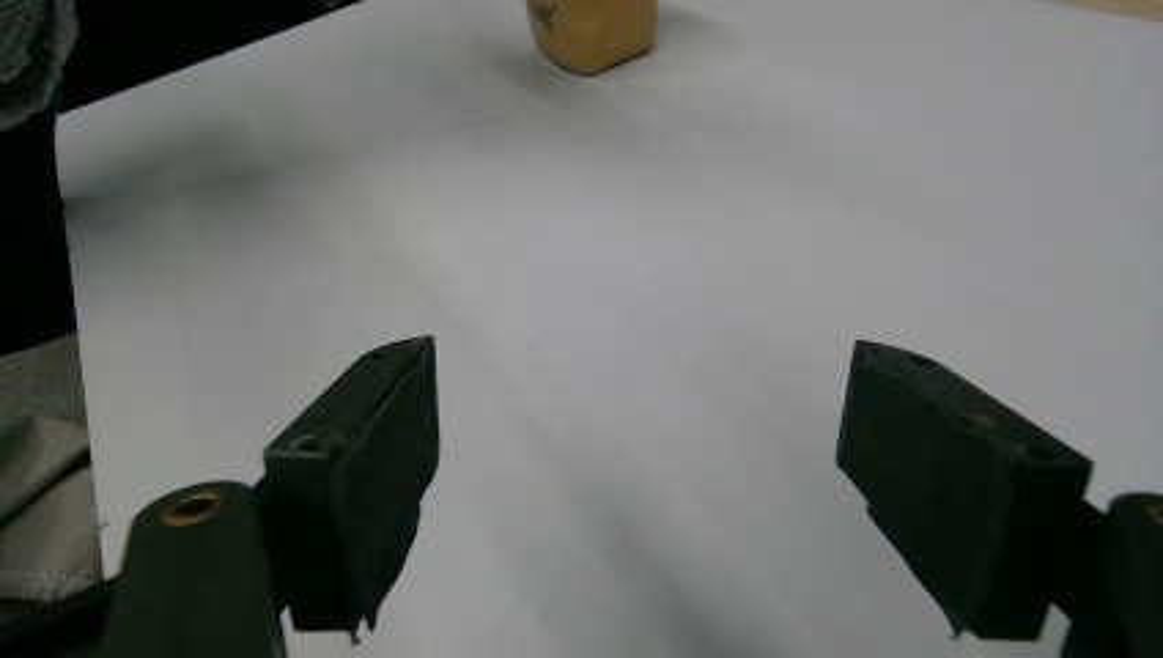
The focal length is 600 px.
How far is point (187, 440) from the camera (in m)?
0.223
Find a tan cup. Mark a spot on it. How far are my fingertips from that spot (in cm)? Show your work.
Where the fingertips would meet: at (627, 363), depth ≈ 11.2 cm
Tan cup: at (591, 34), depth ≈ 33.9 cm
Ahead = object depth - fingertip depth = 33.9 - 11.2 = 22.7 cm
Right of the fingertips ≈ -0.3 cm
Down from the fingertips ≈ -17.4 cm
Distance = sqrt(ahead^2 + right^2 + down^2) = sqrt(22.7^2 + (-0.3)^2 + (-17.4)^2) = 28.6 cm
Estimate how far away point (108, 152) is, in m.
0.400
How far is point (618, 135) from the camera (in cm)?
31.0
